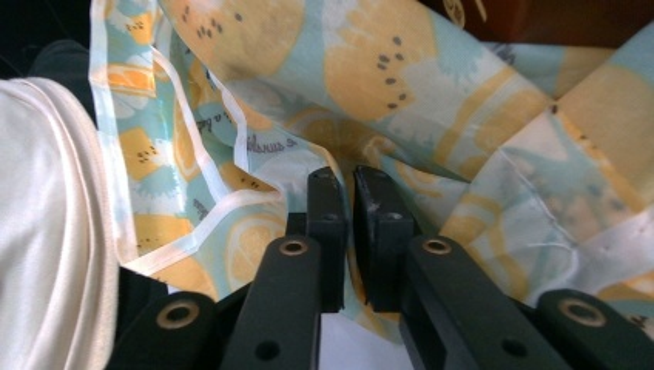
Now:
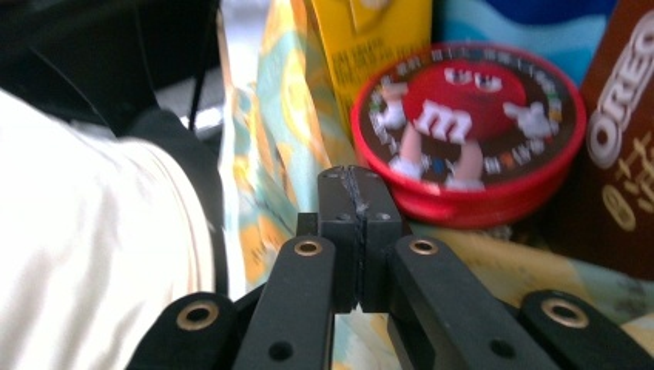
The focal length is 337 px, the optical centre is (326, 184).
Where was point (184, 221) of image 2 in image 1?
[72, 146]
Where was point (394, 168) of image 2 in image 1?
moved
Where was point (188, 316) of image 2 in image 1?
on the gripper
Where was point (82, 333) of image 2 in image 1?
out of view
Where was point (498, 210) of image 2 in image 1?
moved
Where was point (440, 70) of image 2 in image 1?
out of view
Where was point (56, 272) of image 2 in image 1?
out of view
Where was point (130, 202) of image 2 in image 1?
out of view
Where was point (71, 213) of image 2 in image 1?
out of view
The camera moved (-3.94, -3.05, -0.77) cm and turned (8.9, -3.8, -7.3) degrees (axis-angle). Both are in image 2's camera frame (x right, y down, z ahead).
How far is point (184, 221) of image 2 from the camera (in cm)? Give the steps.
In image 1: (72, 146)
Lens distortion: small
With the camera's turn undone = (72, 146) rotated by (-8.9, 3.8, 7.3) degrees = (111, 170)
Disparity in x = 111 - 184 = -73 px
Pixels from centre = 111 - 326 = -215 px
Depth = (focal length * move right - pixels from centre * move ahead) / disparity = (337 * (-3.94) - (-215) * (-0.77)) / (-73) = (-1327.78 - 165.55) / (-73) = -1493.33 / (-73) = 20.5 cm
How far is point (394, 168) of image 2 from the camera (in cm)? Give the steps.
In image 1: it moved, so can't triangulate
Estimated depth: about 9.1 cm
